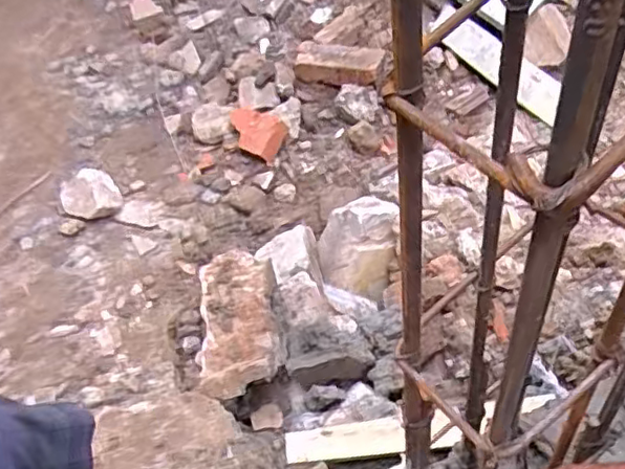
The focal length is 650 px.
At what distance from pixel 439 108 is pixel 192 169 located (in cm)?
45.8

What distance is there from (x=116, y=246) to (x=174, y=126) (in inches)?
11.70

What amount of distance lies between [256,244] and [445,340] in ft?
1.206

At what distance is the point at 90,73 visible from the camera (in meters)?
1.363

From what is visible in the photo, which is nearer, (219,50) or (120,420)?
(120,420)

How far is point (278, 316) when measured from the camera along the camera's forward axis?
2.966 ft

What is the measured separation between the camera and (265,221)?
1.093 metres

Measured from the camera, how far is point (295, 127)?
3.839 ft

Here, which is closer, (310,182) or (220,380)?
(220,380)

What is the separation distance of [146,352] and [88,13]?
91.3 cm

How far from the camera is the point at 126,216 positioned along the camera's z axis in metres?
1.112

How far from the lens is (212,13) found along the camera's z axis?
4.565ft

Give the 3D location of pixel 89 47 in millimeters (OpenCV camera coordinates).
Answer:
(-479, -403, 1399)

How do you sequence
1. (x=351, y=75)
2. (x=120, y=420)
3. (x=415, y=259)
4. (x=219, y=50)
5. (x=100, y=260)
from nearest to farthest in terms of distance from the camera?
(x=415, y=259), (x=120, y=420), (x=100, y=260), (x=351, y=75), (x=219, y=50)

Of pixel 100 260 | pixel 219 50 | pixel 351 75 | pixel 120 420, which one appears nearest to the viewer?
pixel 120 420

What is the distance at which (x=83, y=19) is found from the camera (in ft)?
4.862

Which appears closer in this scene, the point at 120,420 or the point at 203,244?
the point at 120,420

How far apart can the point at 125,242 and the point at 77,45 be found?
589mm

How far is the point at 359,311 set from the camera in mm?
961

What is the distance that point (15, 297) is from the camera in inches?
39.06

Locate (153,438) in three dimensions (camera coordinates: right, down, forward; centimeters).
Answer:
(-19.3, 24.8, 79.1)

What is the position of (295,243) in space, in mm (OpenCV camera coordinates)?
(-27, 14, 1018)

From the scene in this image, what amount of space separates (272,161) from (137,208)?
0.808ft
